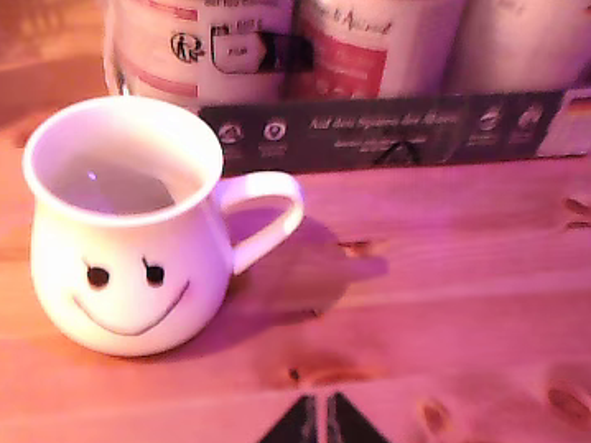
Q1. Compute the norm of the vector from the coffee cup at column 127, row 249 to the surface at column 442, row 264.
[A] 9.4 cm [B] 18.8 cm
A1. [B]

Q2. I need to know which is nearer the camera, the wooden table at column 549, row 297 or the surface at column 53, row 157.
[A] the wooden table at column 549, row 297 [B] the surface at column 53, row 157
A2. [B]

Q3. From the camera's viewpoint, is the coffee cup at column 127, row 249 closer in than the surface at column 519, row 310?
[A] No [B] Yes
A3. [B]

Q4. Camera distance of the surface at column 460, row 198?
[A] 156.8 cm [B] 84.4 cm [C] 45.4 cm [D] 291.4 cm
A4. [C]

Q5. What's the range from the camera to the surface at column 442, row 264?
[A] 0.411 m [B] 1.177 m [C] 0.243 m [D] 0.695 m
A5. [A]

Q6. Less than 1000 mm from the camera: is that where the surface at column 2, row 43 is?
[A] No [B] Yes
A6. [B]

